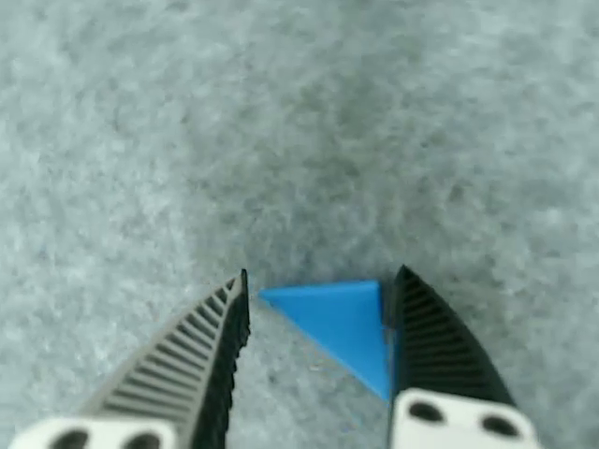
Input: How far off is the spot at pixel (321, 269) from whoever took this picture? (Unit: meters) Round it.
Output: Around 0.12 m
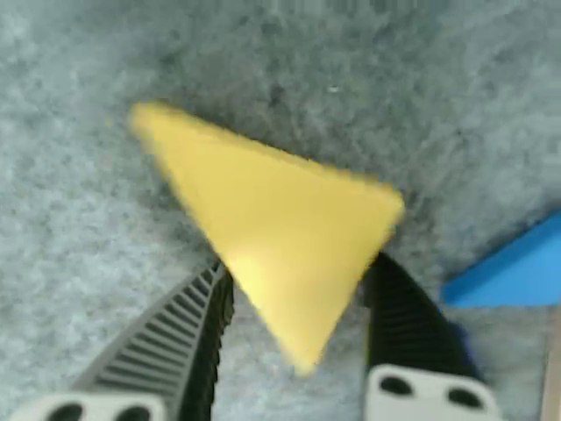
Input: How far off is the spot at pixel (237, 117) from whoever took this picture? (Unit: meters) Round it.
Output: Around 0.09 m
